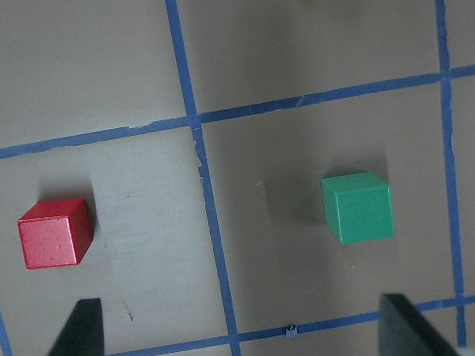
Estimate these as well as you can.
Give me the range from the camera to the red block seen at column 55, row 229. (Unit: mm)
The red block seen at column 55, row 229 sits about 405 millimetres away.
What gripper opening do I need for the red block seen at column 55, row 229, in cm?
I'd put it at 6.4 centimetres.
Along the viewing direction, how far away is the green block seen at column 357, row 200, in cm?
About 39.9 centimetres from the camera.
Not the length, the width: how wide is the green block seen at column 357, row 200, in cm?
Close to 6.0 centimetres.
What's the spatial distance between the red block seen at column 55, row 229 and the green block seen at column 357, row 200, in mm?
Roughly 269 millimetres in a straight line.
